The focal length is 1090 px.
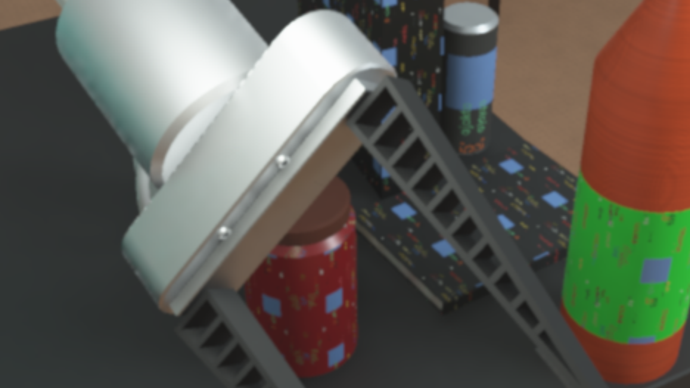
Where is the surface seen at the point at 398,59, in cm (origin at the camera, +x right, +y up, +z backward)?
(4.3, 10.8, -87.1)

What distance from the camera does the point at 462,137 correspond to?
3.234 feet

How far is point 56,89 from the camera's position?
1.110 m

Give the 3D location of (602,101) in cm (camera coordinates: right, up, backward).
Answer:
(15.8, 5.7, -66.5)

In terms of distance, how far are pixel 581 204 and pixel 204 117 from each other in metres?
0.412

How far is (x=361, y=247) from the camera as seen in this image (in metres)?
0.901

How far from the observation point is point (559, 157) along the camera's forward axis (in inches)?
81.70

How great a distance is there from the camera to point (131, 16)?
378 millimetres

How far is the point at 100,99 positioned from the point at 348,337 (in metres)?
0.424

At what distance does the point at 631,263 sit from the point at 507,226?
197 mm

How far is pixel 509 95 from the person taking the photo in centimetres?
225.5

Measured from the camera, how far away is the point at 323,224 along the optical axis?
0.706 metres

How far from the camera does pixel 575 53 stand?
7.824ft

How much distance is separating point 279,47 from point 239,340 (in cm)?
10.1
